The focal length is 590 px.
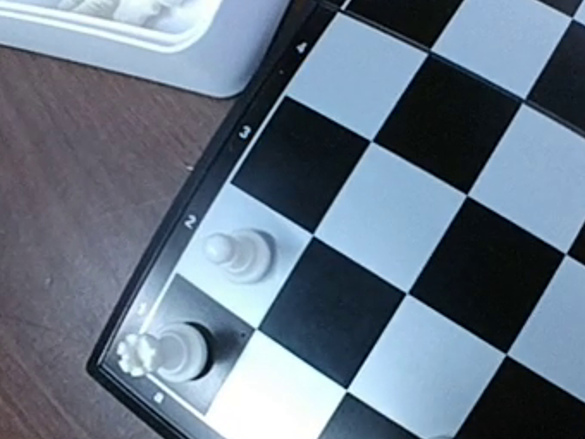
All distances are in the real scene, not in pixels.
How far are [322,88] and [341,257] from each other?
51mm

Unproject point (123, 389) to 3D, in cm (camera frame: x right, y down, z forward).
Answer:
(-5.5, 5.3, 17.7)

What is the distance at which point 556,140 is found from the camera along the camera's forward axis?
0.489ft

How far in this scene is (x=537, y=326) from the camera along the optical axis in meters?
0.142

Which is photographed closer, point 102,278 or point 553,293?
point 553,293

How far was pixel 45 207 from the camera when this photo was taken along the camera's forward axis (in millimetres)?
218

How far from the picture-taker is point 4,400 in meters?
0.212

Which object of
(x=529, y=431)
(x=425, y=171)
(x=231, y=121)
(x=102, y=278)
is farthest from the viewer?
(x=102, y=278)

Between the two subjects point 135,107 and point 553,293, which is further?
point 135,107

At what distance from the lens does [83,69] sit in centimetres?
22.4

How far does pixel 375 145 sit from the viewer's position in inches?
6.48

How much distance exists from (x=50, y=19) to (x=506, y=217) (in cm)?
16.1

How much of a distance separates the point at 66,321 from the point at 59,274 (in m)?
0.018

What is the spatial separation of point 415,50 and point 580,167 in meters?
0.059

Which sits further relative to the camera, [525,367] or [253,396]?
[253,396]

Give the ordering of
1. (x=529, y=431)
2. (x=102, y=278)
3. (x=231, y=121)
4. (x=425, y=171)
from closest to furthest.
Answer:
(x=529, y=431)
(x=425, y=171)
(x=231, y=121)
(x=102, y=278)

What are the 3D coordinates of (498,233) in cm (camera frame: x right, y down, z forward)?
(5.5, 0.3, 15.0)

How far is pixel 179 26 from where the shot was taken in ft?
0.680

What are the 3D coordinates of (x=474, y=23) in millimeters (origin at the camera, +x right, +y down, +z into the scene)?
(52, -60, 162)

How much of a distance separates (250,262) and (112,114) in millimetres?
94

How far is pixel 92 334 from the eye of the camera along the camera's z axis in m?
0.202

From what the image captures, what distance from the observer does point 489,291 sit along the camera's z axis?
0.148 metres

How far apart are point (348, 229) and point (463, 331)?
0.042m
